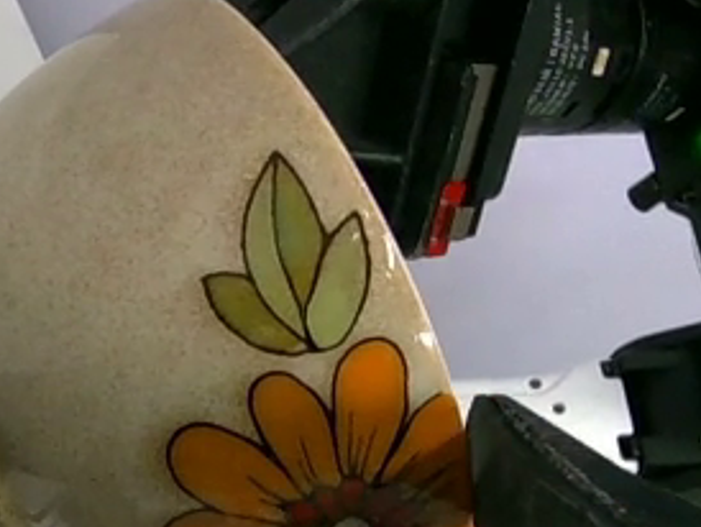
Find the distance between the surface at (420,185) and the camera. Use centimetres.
I'd estimate 24.4 centimetres.
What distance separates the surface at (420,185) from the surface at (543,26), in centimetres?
Close to 4.6 centimetres.
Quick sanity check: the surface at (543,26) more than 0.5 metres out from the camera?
nope
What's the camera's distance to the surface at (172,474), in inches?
5.1 inches from the camera.
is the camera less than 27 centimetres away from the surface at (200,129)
yep
